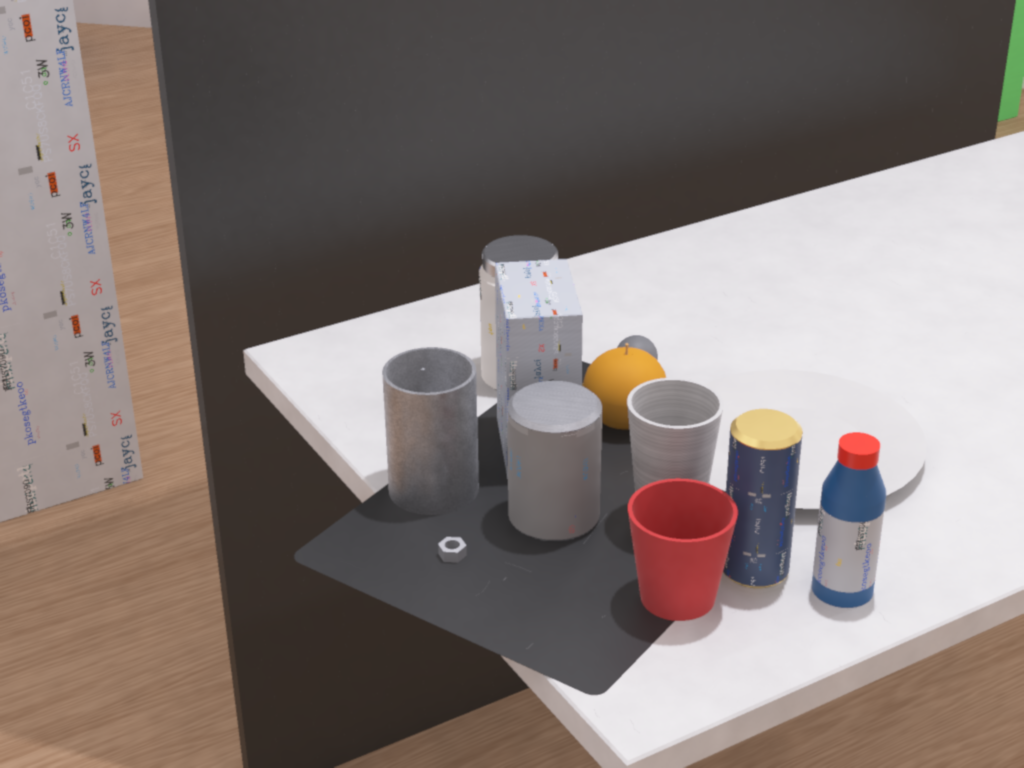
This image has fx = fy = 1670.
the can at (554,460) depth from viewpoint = 1.28 m
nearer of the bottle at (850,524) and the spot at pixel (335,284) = the bottle at (850,524)
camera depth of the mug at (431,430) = 1.32 m
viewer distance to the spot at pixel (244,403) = 1.76 m
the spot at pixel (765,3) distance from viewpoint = 1.88 m
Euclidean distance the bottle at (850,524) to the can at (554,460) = 0.23 m
